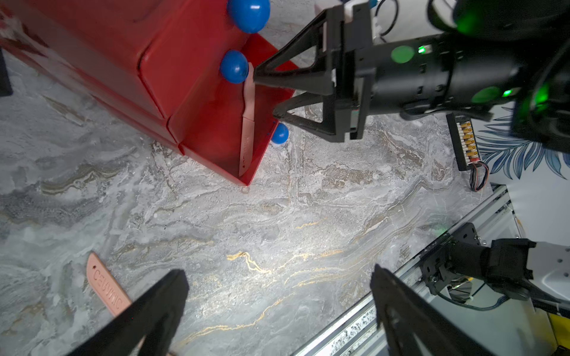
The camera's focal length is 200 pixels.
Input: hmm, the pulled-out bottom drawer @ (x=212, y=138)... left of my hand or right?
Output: left
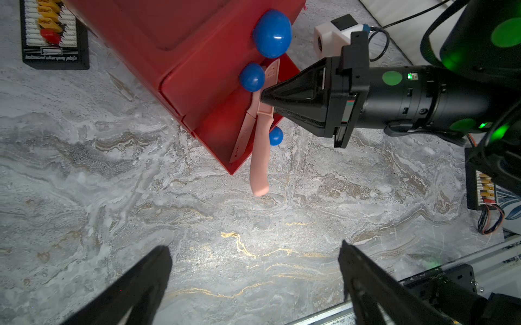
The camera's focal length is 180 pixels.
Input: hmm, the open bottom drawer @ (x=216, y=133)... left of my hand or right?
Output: left
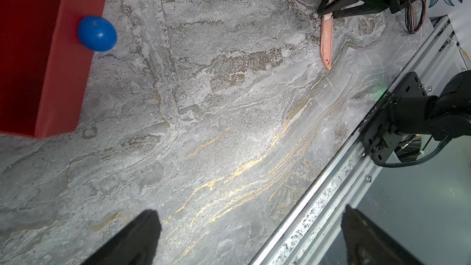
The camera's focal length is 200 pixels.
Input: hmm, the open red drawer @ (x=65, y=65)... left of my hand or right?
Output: left
